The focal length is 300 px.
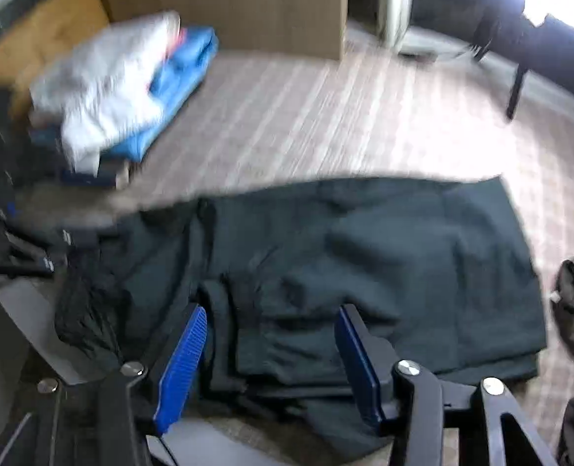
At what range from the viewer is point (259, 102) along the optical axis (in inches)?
17.10

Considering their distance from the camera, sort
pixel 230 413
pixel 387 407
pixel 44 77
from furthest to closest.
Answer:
1. pixel 44 77
2. pixel 230 413
3. pixel 387 407

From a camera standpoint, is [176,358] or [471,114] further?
[471,114]

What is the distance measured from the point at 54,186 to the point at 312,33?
0.527m

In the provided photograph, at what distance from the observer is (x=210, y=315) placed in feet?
0.999

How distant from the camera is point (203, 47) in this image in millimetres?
411

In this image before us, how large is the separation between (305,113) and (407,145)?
150 mm

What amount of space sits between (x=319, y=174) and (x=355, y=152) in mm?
58

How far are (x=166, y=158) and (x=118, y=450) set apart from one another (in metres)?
0.421

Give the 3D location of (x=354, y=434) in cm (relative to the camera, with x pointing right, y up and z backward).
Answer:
(6.7, -19.1, -23.9)

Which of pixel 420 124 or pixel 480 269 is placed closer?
pixel 480 269

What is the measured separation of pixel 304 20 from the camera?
1.336 ft

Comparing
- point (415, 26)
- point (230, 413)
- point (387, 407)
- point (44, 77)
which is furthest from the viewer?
point (415, 26)

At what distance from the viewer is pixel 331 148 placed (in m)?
0.380

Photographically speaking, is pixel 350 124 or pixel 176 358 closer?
pixel 176 358

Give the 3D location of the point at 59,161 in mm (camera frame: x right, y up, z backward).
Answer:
(-244, 78, -254)

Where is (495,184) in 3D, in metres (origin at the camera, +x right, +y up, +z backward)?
(0.277, 0.063, -0.332)

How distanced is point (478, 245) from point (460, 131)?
0.584 feet

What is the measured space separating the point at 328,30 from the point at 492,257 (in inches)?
16.14

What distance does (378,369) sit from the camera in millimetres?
77

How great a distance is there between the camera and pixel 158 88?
1.173ft

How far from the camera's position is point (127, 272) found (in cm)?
33.7

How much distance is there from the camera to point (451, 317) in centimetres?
27.5
